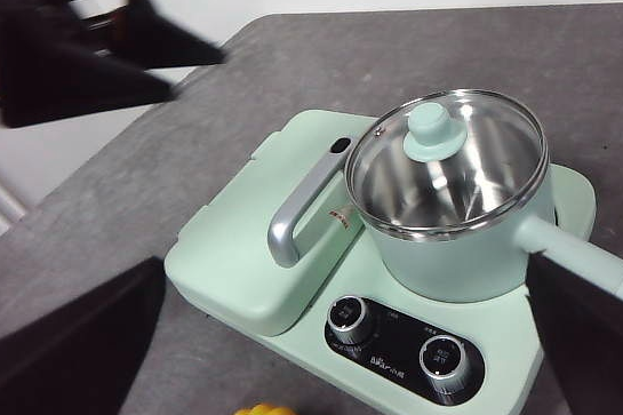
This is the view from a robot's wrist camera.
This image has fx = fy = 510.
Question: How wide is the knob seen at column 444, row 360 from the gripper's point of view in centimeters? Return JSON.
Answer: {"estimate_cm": 3.1}

